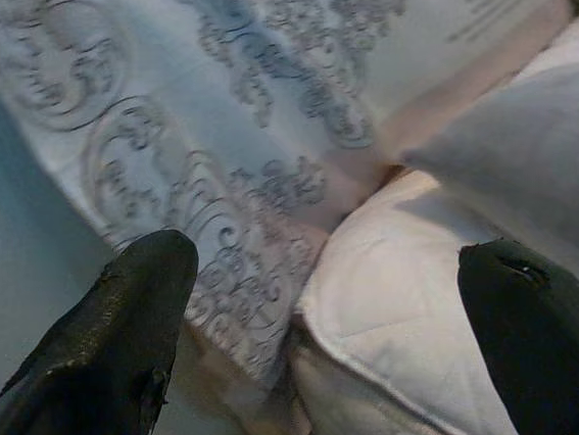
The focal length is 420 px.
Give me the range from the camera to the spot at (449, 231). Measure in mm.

Roughly 475 millimetres.

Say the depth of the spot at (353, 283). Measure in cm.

Roughly 44.3 centimetres.

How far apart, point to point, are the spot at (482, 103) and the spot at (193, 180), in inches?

Roughly 10.8 inches.

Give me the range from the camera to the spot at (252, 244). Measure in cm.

Roughly 39.9 centimetres.

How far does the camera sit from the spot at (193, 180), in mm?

Roughly 361 millimetres.

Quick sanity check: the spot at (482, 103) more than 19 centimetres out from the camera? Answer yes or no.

Yes.

